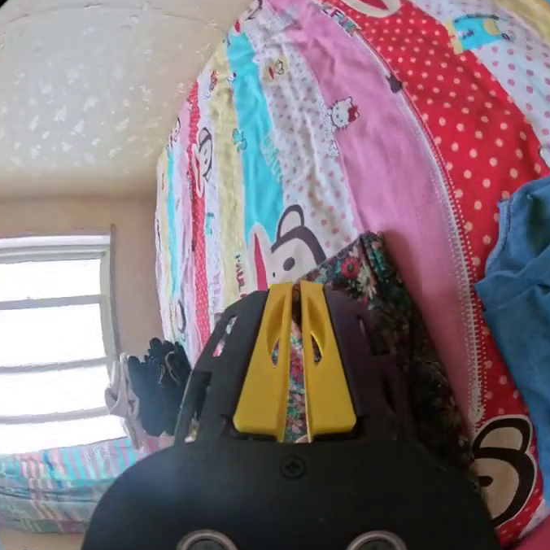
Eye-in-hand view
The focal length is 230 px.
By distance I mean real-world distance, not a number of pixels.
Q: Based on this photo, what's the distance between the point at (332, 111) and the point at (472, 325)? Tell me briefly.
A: It's about 274 millimetres.
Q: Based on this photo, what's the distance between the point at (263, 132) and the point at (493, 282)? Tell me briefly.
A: It's about 375 millimetres.
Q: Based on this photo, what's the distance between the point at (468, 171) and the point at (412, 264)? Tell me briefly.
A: It's about 90 millimetres.
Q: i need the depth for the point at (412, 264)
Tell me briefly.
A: Around 169 millimetres.
